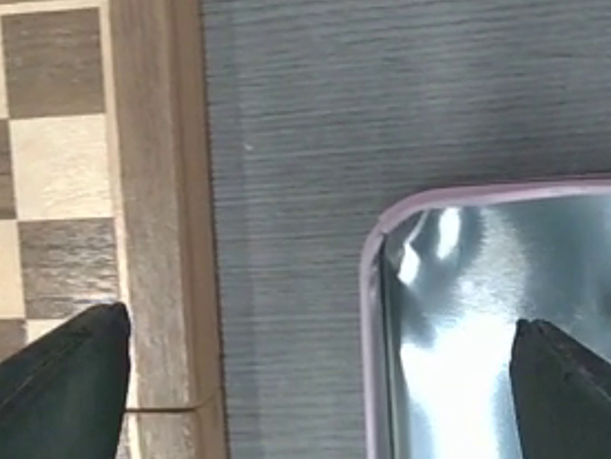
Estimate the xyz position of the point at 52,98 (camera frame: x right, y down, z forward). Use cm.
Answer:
(-7.3, -3.8, 25.3)

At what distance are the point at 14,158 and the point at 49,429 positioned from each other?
6.42 inches

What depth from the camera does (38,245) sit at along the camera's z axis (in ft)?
0.847

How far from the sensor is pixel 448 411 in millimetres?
263

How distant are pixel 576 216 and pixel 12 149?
0.166m

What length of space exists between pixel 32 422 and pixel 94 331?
0.032m

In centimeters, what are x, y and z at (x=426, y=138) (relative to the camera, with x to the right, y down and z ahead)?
(3.6, -2.7, 25.8)

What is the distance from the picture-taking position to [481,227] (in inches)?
10.06

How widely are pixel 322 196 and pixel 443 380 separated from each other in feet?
0.220

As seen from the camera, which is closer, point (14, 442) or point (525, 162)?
point (14, 442)

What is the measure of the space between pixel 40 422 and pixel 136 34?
6.35 inches

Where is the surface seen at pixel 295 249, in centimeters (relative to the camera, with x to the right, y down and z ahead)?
(-0.3, 0.6, 27.0)

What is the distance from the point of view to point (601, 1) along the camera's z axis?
0.245 metres

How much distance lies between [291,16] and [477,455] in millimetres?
145

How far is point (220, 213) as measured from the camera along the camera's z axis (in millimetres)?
273

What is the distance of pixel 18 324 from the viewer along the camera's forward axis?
0.262 metres

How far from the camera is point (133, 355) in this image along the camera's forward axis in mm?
256

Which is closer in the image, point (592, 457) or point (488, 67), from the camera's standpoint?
point (592, 457)

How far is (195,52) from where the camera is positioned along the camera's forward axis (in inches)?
10.25

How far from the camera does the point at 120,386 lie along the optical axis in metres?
0.147
